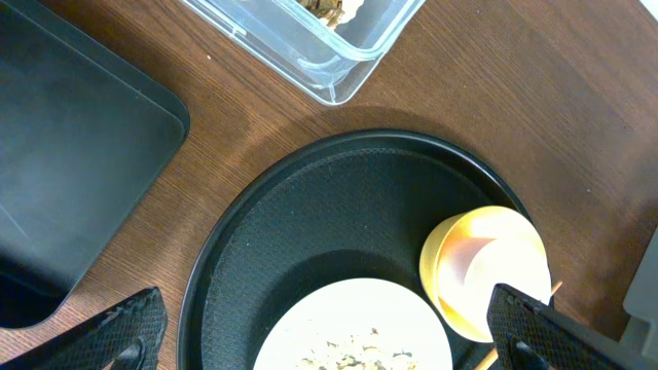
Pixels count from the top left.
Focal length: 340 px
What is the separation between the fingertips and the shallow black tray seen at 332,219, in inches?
From the fingertips, the distance to the shallow black tray seen at 332,219 comes to 8.4 in.
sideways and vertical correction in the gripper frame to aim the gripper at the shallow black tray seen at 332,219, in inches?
The alignment correction needed for the shallow black tray seen at 332,219 in the gripper's own frame is 0.1 in right and 3.6 in down.
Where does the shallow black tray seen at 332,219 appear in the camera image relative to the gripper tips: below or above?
In the camera image, the shallow black tray seen at 332,219 is above the gripper tips.
